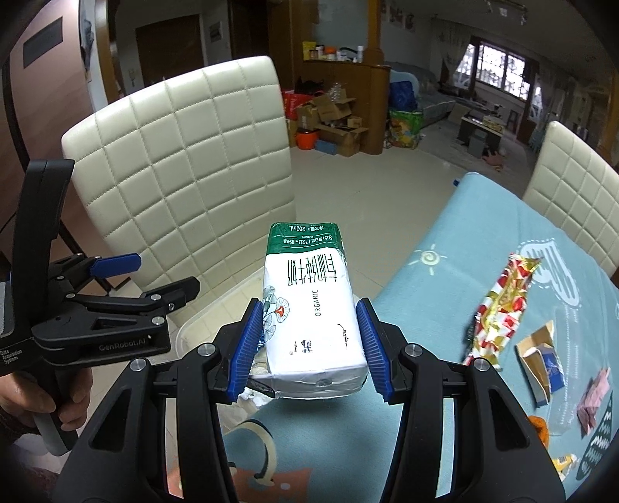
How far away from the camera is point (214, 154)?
14.20 inches

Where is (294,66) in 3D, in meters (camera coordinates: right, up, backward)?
(-0.139, 1.802, -1.859)

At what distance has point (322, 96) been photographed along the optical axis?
5.769 ft

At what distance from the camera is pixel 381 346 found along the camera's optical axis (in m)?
0.079

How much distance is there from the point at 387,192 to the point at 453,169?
97.7 centimetres

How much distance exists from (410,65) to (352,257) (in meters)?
4.264

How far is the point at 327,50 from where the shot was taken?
1.723 meters

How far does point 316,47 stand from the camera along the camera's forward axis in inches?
69.26

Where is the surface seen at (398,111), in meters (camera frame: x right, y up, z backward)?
(0.905, 1.385, -2.004)

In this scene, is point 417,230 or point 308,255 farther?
point 417,230

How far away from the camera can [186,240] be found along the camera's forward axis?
0.402 m

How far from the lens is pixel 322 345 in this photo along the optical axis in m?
0.096

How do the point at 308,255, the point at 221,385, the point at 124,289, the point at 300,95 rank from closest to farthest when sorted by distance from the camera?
the point at 221,385, the point at 308,255, the point at 124,289, the point at 300,95

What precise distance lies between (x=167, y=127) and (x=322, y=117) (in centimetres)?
193.3

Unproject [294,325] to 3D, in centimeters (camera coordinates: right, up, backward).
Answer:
(-0.6, -3.4, -10.3)

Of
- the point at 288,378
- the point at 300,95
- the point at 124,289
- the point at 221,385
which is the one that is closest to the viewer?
the point at 221,385

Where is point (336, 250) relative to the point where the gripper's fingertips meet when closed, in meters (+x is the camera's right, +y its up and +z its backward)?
(0.014, 0.035, 0.000)

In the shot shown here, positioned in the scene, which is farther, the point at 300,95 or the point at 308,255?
the point at 300,95

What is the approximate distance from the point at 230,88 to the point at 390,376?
0.423 metres

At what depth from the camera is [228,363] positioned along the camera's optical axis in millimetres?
70

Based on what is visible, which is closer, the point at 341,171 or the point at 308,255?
the point at 308,255

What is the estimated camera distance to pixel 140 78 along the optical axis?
82.55 inches

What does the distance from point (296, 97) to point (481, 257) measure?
2171 millimetres

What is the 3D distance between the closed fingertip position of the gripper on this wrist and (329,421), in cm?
9.7

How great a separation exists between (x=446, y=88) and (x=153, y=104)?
19.122ft

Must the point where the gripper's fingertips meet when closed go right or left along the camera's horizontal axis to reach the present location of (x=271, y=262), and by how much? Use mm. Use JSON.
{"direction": "left", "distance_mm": 21}

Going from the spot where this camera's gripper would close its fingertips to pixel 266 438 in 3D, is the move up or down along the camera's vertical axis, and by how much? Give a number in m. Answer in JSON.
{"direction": "down", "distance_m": 0.107}
